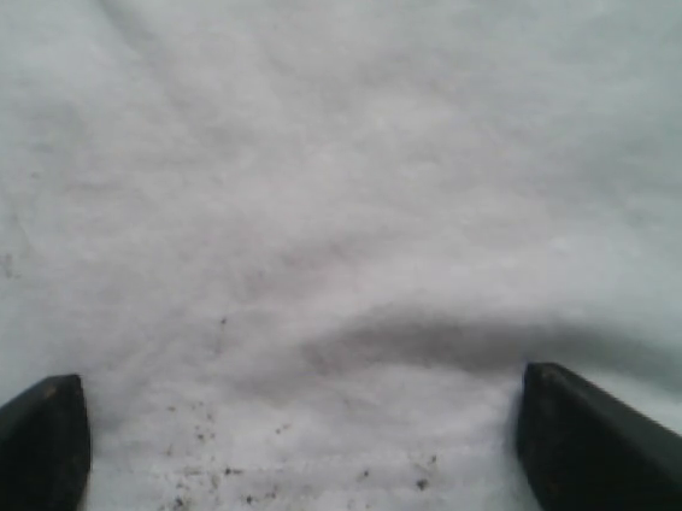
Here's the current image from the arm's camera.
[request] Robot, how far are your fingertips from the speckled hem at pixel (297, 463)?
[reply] ~12 mm
